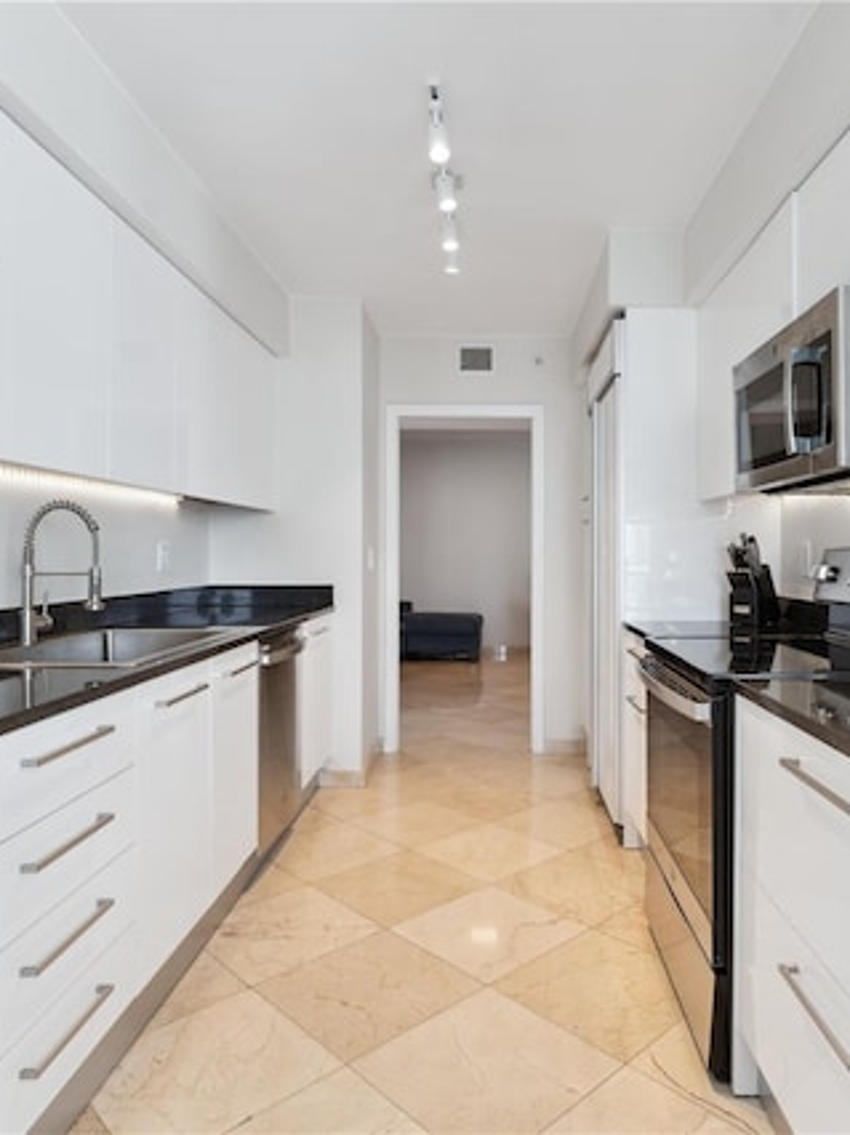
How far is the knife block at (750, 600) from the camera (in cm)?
267.9
